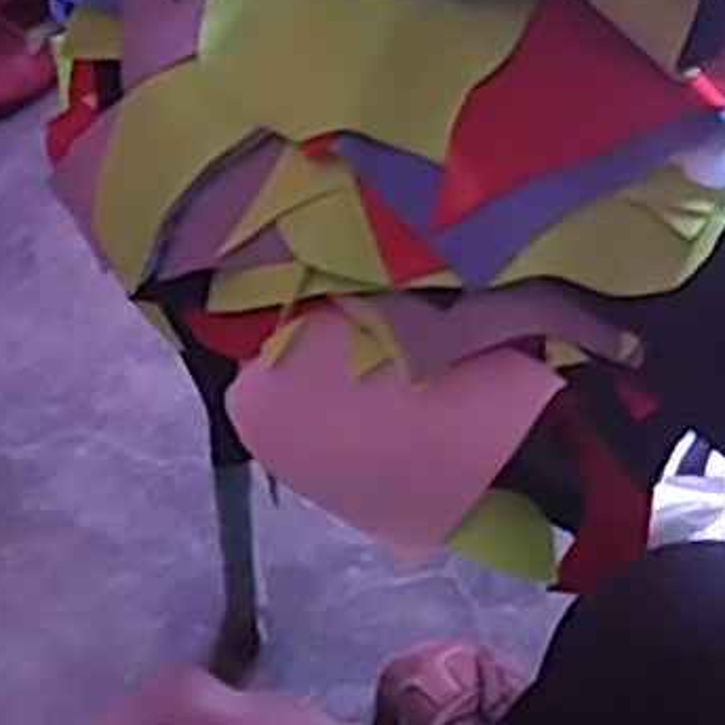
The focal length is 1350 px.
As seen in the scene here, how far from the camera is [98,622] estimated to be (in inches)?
36.86

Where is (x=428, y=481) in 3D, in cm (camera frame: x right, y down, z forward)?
(2.6, 4.5, 51.9)

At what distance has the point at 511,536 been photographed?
0.53m

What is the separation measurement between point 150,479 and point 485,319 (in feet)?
1.75

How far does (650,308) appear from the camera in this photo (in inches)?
19.83

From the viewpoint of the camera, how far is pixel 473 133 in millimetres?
515

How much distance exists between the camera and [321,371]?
0.53 meters

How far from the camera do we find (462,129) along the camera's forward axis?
0.52 meters

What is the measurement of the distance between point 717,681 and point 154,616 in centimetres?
54.1

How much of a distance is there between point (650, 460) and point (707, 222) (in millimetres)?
96

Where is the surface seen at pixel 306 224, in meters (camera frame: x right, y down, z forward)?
(-0.022, -0.054, 0.531)

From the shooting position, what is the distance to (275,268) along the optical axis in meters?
0.54

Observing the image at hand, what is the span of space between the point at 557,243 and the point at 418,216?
56 millimetres

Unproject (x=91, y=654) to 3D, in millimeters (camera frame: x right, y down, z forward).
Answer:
(-173, 187, 922)

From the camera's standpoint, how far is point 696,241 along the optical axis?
0.51 meters

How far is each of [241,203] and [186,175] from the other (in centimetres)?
5.4

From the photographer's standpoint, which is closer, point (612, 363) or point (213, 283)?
point (612, 363)

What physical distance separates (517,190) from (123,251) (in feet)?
0.68

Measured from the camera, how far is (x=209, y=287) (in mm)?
582
